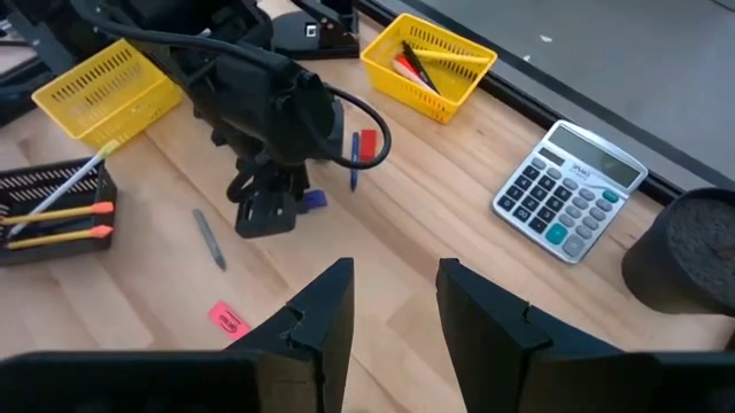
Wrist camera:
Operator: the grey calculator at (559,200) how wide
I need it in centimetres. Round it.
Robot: 12
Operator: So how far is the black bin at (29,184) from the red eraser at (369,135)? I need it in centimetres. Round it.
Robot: 42
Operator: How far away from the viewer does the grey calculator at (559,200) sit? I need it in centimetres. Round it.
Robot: 44
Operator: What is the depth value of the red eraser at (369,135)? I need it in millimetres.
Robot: 503
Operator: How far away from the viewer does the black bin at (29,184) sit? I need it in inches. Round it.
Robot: 18
